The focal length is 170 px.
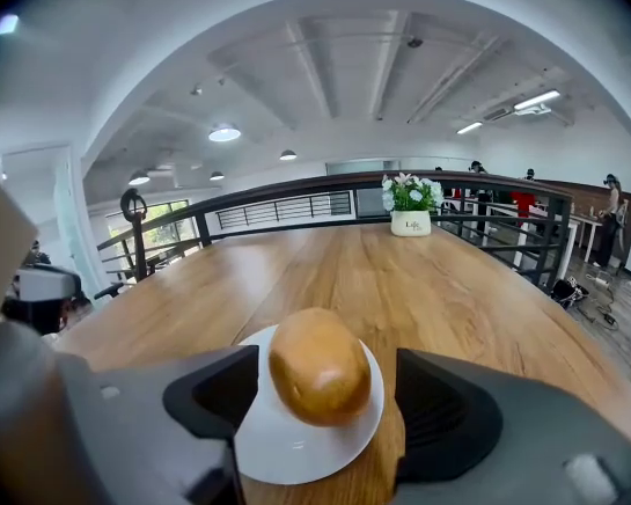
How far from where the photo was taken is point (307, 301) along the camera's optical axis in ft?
0.830

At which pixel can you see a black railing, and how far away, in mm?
(299, 203), 6655 mm

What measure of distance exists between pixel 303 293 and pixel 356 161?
6.433 m

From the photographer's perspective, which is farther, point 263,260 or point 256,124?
point 256,124

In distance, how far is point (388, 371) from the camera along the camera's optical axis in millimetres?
128

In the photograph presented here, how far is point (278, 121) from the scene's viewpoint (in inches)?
191.71

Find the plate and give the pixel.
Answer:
[299,455]

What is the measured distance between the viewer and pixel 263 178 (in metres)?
6.264

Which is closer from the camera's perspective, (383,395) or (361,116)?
(383,395)

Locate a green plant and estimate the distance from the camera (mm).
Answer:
[409,221], 483 mm

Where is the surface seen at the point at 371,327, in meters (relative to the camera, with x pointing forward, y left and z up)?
(0.186, -0.064, -0.086)

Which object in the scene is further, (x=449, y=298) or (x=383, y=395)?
(x=449, y=298)

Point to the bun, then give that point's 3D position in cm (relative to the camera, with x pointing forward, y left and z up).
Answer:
(320, 364), at (9.2, -0.2, -6.6)

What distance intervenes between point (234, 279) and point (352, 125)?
21.825 feet

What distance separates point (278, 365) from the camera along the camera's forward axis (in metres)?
0.100

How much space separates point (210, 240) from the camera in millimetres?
1071

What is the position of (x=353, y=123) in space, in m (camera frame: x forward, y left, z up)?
(5.136, -1.247, 4.398)

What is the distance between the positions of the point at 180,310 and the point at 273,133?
6.918 meters

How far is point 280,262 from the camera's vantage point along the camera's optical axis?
42.4 cm

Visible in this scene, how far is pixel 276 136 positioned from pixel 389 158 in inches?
159.02

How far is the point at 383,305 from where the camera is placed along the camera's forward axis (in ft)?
0.717
